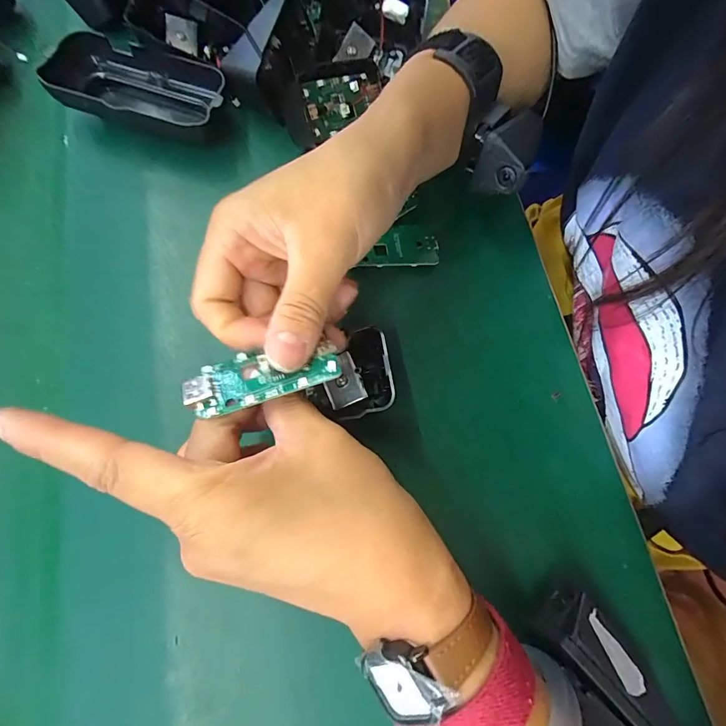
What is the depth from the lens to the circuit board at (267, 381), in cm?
17.0
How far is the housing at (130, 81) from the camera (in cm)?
26.4
